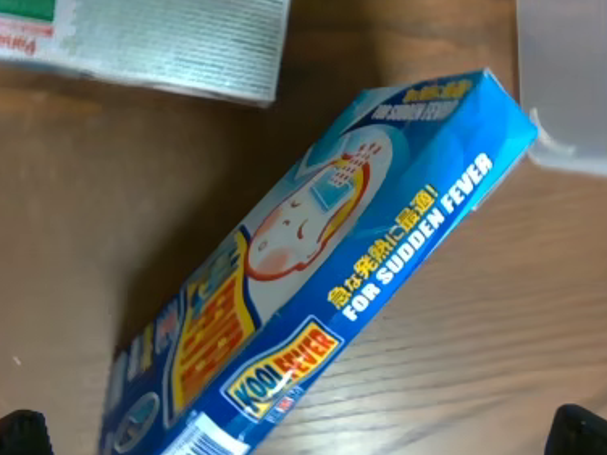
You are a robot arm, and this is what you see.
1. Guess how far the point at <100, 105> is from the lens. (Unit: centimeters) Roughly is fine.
22 centimeters
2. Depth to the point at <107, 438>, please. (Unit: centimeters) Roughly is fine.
18 centimeters
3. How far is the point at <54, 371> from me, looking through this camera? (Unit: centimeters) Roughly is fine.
23 centimeters
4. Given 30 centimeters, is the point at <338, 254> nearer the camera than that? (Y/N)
Y
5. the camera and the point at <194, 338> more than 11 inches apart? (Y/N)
N
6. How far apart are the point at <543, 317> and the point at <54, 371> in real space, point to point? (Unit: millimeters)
245 millimeters
